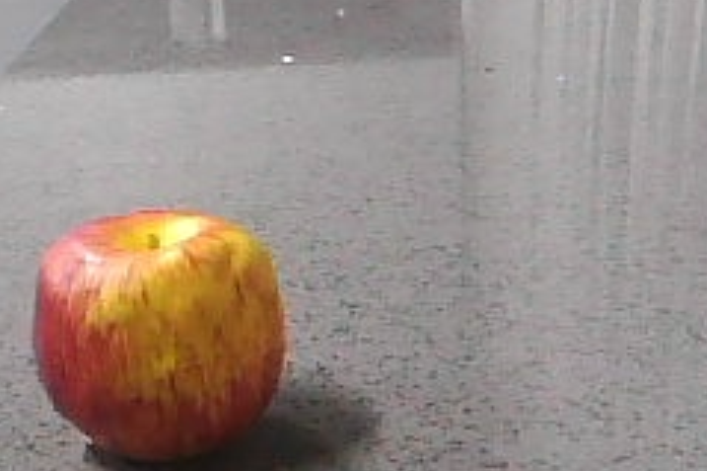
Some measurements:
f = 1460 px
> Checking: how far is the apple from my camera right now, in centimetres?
It's about 39.3 centimeters away.
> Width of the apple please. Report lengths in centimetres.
About 7.1 centimeters across.
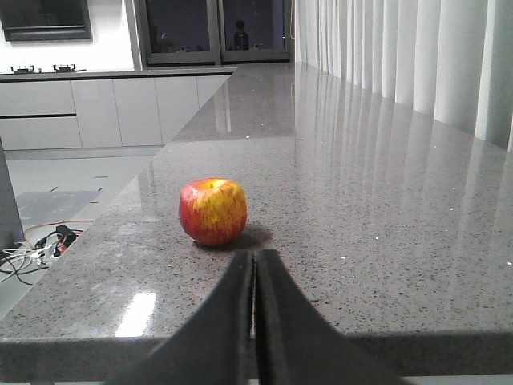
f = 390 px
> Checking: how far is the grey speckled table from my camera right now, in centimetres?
It's about 41.4 centimeters away.
